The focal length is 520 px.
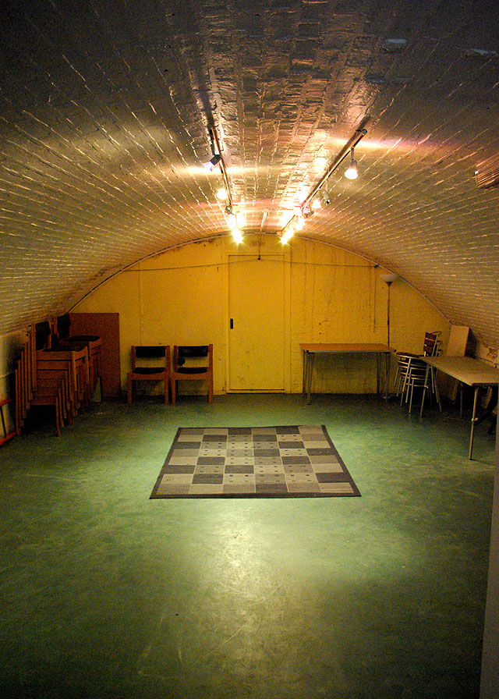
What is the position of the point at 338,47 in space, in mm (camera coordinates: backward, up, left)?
(-2250, 1299, -385)

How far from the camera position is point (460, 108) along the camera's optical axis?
2668mm

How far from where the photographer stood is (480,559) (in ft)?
12.3

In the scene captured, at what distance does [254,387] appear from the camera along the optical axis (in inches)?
378

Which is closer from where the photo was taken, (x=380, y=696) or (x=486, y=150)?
(x=380, y=696)

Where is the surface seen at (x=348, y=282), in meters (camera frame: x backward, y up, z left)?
(-9.41, 1.22, -1.78)

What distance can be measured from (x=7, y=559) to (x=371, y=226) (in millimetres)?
5180

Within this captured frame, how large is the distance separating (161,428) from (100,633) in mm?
4280

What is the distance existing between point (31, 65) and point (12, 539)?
3408mm

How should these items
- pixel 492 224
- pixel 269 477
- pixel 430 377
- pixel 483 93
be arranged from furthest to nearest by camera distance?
1. pixel 430 377
2. pixel 269 477
3. pixel 492 224
4. pixel 483 93

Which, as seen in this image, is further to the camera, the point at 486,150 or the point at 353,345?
the point at 353,345

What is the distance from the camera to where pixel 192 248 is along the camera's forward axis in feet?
30.4

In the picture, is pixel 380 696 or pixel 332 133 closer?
pixel 380 696

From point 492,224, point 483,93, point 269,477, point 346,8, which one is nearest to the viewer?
point 346,8

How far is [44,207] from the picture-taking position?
13.0ft

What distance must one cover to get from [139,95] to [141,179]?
155 cm

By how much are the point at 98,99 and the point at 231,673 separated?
294cm

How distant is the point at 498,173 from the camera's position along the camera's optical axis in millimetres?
3156

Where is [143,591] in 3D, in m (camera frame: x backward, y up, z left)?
(-3.36, -1.56, 0.68)

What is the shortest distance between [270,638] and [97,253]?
5034 millimetres

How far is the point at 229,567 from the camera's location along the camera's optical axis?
365 centimetres

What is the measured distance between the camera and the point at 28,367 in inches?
267

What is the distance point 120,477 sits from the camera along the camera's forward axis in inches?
212
